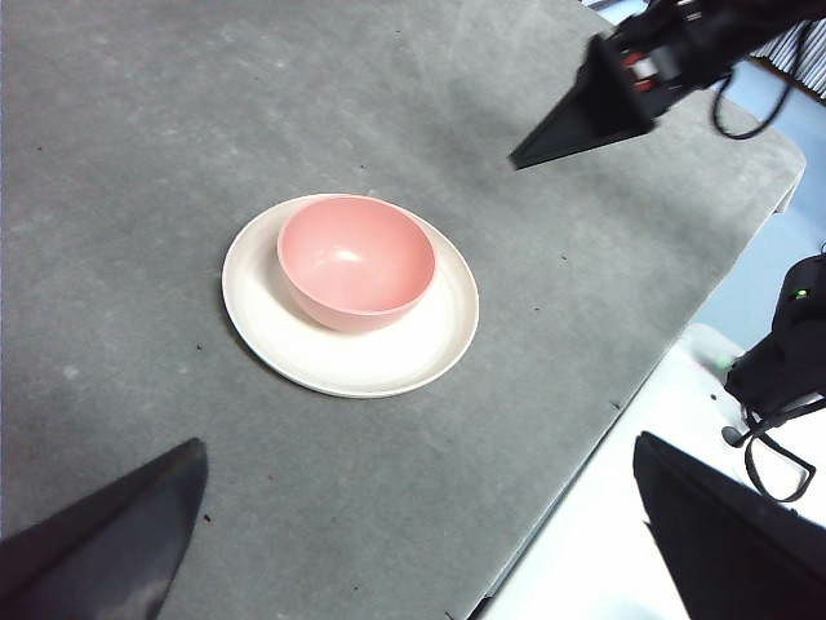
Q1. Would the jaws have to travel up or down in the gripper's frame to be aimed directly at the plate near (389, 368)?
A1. down

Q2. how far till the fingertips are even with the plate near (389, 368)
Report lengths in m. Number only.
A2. 0.296

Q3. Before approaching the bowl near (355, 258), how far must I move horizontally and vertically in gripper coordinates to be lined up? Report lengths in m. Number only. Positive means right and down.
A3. [-0.058, 0.062]

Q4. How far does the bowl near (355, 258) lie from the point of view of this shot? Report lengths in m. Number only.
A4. 0.499

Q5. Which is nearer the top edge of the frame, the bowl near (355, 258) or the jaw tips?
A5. the bowl near (355, 258)

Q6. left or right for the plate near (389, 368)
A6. left

